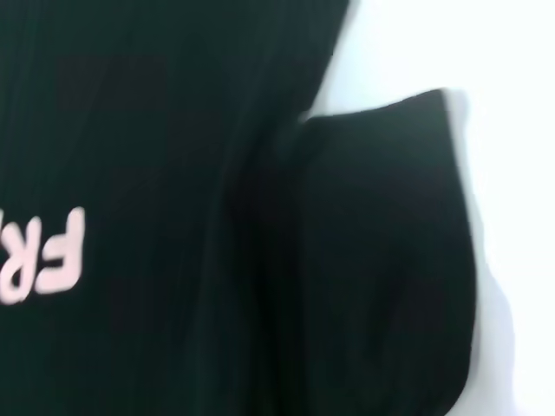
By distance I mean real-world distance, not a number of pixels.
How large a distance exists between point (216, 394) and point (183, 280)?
6.0 centimetres

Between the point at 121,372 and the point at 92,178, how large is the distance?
117 mm

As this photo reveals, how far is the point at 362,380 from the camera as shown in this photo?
22.2cm

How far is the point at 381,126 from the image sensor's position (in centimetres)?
24.6

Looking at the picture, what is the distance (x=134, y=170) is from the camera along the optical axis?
306 mm

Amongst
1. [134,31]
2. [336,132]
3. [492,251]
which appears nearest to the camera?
[492,251]

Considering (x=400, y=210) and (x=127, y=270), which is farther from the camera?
(x=127, y=270)

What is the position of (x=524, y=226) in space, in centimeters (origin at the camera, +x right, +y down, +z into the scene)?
(9.6, 0.7, 21.0)

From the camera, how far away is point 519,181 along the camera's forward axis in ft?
0.705

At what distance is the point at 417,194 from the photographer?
0.231 m

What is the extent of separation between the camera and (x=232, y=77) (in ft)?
0.952

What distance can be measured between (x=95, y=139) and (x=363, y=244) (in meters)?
0.187

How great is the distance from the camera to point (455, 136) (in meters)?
0.230

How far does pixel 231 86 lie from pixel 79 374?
178 mm

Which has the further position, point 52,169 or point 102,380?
point 52,169

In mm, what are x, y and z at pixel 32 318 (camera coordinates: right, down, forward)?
(-147, 64, 313)

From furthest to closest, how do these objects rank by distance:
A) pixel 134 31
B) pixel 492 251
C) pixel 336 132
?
pixel 134 31 → pixel 336 132 → pixel 492 251

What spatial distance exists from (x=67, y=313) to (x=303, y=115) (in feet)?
0.572

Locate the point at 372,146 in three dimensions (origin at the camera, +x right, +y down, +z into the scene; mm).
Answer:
(42, -30, 246)

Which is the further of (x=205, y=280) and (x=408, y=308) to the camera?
(x=205, y=280)

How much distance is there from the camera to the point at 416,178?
23.3cm

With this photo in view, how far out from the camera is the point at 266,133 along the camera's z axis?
0.895 feet

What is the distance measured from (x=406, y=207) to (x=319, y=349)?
0.073 metres
